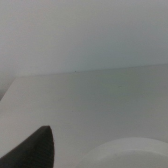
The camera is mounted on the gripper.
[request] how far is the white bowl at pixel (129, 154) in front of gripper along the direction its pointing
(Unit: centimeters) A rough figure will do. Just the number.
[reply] 18
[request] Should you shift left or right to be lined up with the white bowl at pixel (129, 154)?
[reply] right
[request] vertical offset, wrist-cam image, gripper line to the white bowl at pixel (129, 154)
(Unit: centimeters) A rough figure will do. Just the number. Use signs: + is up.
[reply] -16
